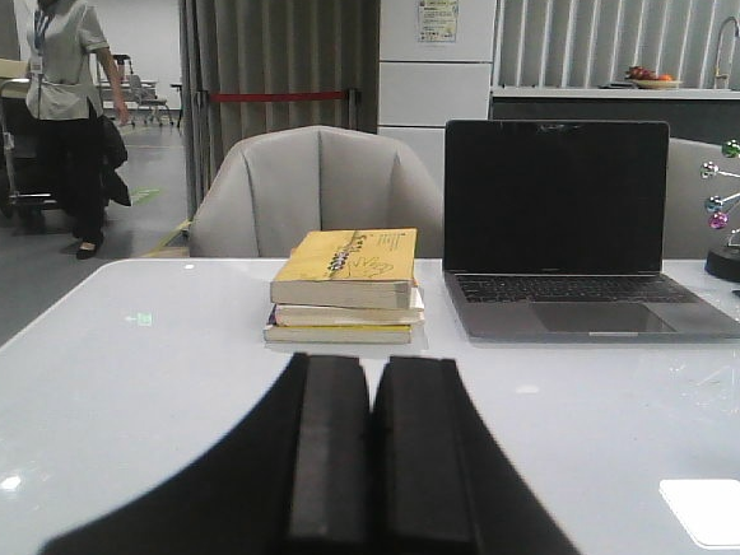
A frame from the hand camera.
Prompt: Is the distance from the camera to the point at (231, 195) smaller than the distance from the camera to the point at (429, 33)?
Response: Yep

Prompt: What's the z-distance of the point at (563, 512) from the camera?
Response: It's roughly 41.0 cm from the lens.

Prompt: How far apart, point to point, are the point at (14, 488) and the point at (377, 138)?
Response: Close to 93.0 cm.

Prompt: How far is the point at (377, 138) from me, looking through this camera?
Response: 122.2 cm or so.

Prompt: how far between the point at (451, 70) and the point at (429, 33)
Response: Looks like 21.1 cm.

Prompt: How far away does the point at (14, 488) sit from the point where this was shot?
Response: 43.0 cm or so.

